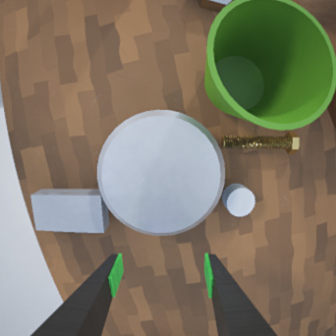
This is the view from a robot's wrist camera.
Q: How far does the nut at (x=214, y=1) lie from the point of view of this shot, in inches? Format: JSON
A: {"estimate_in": 6.3}
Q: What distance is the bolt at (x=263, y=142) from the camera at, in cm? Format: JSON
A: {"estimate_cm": 18.0}
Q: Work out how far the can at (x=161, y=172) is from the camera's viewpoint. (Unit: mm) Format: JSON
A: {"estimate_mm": 161}
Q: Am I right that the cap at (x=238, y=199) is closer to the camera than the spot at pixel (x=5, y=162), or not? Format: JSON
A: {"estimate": true}
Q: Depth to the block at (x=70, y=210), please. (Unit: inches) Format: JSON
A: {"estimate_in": 7.1}
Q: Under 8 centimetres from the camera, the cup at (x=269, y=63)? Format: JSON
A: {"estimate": false}
